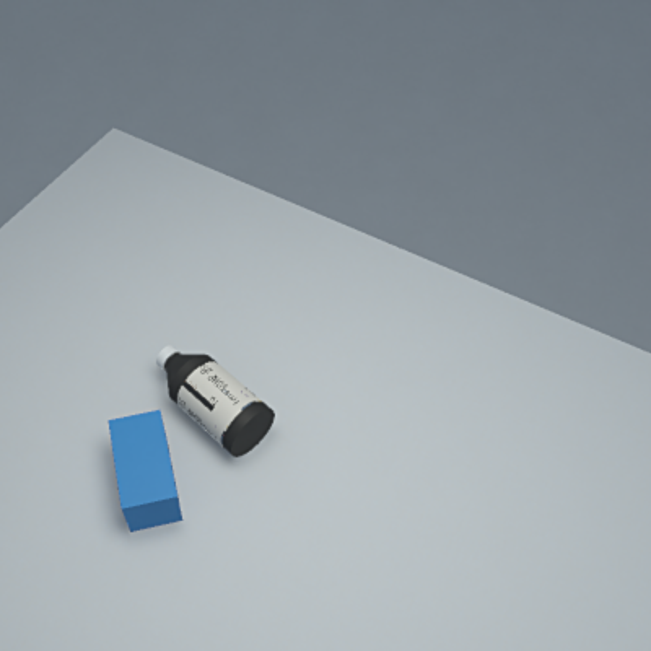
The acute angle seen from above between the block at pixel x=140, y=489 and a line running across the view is 74°.
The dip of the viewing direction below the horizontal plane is 51°.
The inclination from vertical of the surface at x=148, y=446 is 90°.
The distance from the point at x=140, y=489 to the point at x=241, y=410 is 14.0 centimetres.
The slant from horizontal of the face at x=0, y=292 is 0°.
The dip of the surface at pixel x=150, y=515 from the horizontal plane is 90°.
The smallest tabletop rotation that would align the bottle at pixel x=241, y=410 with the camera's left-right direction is 43°.
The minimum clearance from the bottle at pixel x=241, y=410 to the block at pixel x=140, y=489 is 2.9 centimetres.
